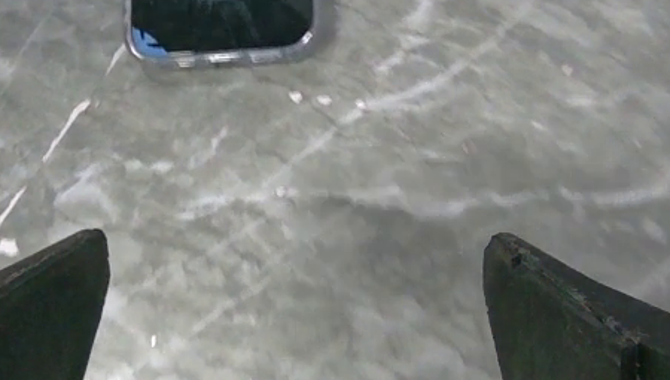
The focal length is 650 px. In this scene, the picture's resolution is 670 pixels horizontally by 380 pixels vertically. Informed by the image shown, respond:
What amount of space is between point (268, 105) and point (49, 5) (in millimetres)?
100

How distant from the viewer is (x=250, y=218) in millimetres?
233

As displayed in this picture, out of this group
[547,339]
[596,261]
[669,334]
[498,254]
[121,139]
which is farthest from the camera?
[121,139]

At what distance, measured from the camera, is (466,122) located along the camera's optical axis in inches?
9.08

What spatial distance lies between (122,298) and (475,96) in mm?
146

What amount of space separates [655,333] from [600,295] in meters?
0.02

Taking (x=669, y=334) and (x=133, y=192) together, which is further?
(x=133, y=192)

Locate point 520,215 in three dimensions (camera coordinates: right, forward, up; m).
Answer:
(0.064, 0.224, -0.009)

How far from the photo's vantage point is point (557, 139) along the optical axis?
0.744 ft

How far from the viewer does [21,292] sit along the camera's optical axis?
0.11 m

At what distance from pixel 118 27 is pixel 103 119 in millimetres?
37

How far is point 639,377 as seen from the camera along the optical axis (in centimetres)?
7.8

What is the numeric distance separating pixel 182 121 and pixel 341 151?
0.06 meters

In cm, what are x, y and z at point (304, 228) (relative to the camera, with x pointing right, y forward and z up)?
(-1.1, 23.0, -1.4)

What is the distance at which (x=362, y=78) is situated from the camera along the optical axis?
23.6cm

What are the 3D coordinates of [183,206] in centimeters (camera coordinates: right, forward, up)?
(-5.5, 23.6, -0.6)

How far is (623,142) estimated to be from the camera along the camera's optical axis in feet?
0.74

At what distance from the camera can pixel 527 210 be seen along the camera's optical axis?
224mm

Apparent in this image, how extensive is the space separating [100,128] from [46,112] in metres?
0.02

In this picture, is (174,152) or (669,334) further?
(174,152)

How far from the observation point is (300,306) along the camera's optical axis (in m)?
0.23

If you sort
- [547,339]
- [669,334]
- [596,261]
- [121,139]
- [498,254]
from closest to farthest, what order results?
[669,334] < [547,339] < [498,254] < [596,261] < [121,139]

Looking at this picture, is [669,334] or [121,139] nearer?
[669,334]
